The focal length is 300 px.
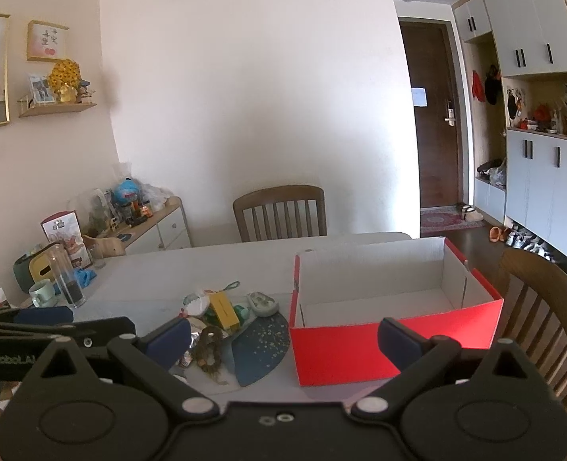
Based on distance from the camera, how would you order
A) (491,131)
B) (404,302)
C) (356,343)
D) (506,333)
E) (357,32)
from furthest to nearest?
(491,131), (357,32), (506,333), (404,302), (356,343)

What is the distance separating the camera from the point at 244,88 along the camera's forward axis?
4.446ft

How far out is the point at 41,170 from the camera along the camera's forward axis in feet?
3.073

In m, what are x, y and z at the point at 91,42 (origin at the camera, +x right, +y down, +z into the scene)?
(-1.104, -1.110, 1.178)

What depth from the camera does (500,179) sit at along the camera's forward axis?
2.208m

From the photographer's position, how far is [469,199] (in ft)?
9.140

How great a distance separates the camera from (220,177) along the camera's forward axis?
153.1cm

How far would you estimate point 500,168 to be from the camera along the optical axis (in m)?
2.215

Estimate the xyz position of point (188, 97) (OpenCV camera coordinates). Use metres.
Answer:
(-0.496, -0.703, 1.385)

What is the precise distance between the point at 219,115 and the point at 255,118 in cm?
18.8

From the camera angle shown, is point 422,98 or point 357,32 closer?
point 357,32

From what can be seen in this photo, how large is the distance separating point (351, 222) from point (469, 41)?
251.4cm

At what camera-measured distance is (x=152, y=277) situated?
78.4 centimetres

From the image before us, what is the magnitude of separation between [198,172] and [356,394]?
141.8cm

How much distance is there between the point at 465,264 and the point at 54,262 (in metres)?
0.929

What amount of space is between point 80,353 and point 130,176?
1.749 metres

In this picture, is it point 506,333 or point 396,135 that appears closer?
point 506,333

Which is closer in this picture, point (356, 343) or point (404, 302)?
point (356, 343)

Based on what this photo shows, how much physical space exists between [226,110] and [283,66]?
36.4 cm

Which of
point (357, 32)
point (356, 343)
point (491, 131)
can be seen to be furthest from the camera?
point (491, 131)

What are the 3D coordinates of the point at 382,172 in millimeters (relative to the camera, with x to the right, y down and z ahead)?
(506, -303, 1446)

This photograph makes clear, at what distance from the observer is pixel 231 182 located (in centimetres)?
153.7

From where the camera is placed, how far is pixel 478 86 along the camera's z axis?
2.306 metres
